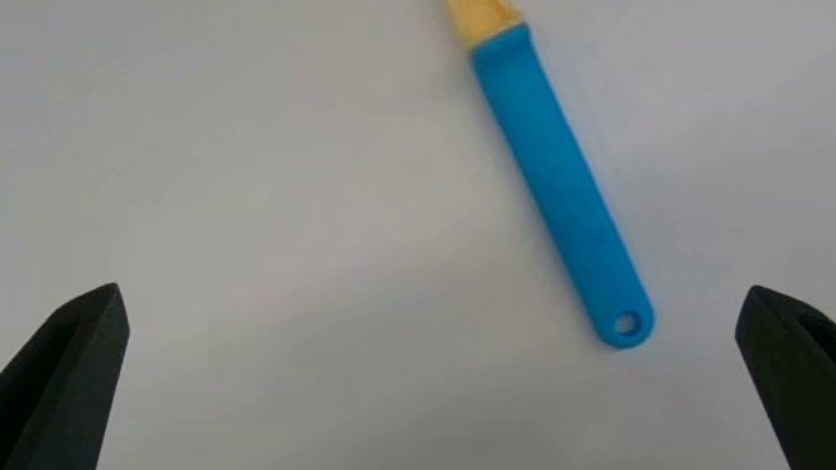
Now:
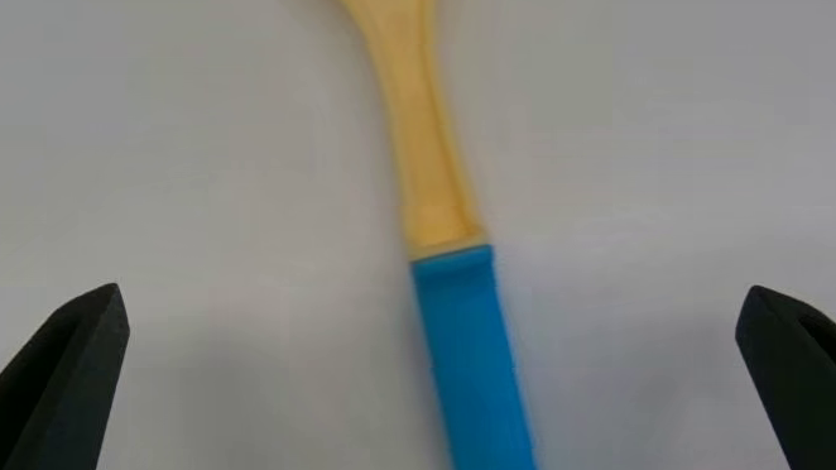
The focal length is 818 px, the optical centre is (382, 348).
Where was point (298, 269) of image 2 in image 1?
[382, 81]
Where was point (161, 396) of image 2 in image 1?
[301, 204]
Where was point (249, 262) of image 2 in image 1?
[343, 85]
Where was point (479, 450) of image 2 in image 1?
[550, 177]
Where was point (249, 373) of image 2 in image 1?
[363, 170]
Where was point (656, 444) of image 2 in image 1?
[686, 146]
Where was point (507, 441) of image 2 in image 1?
[570, 165]
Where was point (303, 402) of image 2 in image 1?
[409, 182]
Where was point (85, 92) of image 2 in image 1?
out of view
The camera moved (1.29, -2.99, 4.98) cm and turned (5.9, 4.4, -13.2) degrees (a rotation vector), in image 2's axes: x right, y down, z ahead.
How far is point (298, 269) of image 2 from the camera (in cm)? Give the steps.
In image 1: (382, 81)
Lens distortion: small
Corrected for the turn = (382, 81) rotated by (-5.9, -4.4, 13.2) degrees = (370, 170)
Shift in y = 170 - 269 = -99 px
Pixels from centre = 170 - 348 = -178 px
Depth = (focal length * move down - pixels from centre * move ahead) / shift = (818 * (-2.99) - (-178) * 4.98) / (-99) = (-2445.82 - (-886.44)) / (-99) = -1559.38 / (-99) = 15.8 cm
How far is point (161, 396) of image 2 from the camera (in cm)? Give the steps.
In image 1: (301, 204)
Lens distortion: small
Corrected for the turn = (301, 204) rotated by (-5.9, -4.4, 13.2) degrees = (264, 266)
Shift in y = 266 - 396 = -130 px
Pixels from centre = 266 - 348 = -82 px
Depth = (focal length * move down - pixels from centre * move ahead) / shift = (818 * (-2.99) - (-82) * 4.98) / (-130) = (-2445.82 - (-408.36)) / (-130) = -2037.46 / (-130) = 15.7 cm
